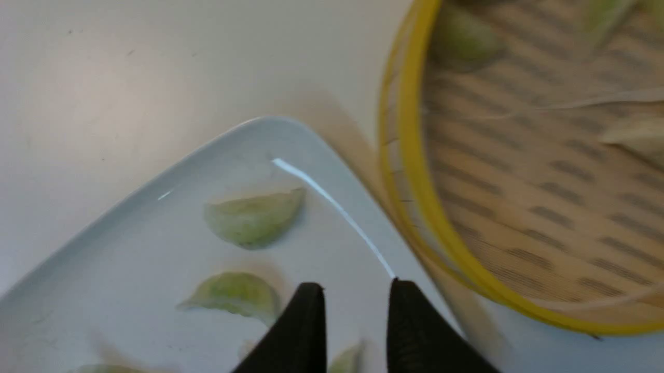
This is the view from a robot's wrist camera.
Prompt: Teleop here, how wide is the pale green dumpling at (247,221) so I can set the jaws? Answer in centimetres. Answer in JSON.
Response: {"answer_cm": 3.2}

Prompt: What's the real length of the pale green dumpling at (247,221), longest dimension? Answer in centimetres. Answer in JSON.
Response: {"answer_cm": 5.3}

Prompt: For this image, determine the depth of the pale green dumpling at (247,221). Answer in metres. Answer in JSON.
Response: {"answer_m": 0.292}

